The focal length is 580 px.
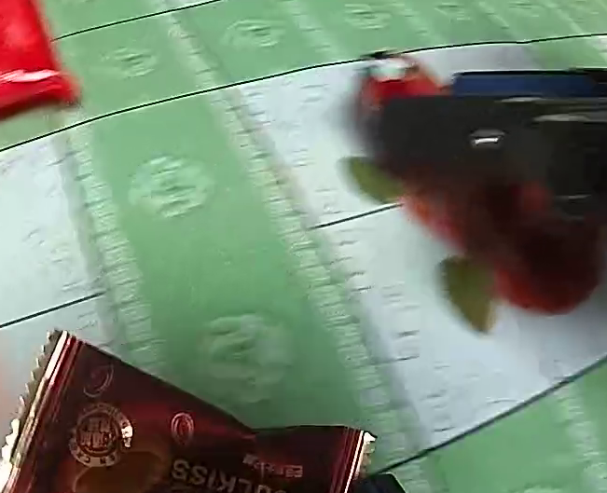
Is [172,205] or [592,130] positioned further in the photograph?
[172,205]

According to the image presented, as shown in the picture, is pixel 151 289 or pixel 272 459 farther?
pixel 151 289

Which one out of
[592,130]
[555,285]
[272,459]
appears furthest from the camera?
[555,285]

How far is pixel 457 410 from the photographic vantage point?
135 mm

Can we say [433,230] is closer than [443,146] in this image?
No

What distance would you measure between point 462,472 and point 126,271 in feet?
0.326

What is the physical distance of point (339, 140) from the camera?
0.605 feet

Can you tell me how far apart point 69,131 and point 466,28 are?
17.6cm

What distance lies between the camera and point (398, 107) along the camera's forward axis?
0.504ft

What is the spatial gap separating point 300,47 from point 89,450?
0.166m

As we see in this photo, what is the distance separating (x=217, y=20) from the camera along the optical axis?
220 millimetres

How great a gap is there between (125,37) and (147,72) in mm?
26

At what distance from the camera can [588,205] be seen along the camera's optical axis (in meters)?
0.094

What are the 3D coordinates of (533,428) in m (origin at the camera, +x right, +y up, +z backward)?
(0.062, -0.044, -0.135)

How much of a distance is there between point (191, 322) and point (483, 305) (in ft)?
0.262

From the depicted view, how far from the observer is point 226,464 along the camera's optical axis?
0.111m

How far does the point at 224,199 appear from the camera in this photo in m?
0.164

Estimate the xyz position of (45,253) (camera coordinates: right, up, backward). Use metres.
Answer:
(-0.070, -0.001, -0.147)

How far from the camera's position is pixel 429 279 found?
0.514 feet

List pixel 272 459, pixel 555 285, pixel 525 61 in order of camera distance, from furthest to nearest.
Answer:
pixel 525 61, pixel 555 285, pixel 272 459

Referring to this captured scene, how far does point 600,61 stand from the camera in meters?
0.249

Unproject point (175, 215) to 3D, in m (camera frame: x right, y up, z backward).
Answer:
(-0.035, 0.009, -0.159)

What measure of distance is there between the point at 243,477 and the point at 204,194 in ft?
0.275
